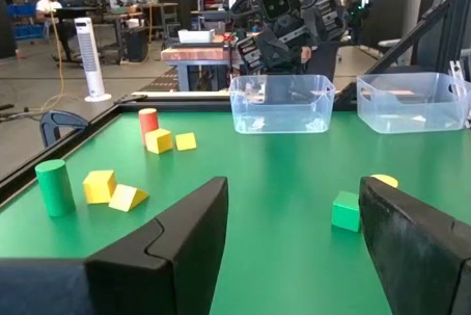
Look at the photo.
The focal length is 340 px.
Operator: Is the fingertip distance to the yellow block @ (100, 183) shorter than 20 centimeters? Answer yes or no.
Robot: No.
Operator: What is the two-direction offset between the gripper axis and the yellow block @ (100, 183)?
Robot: Left: 21.7 centimeters / down: 14.2 centimeters.
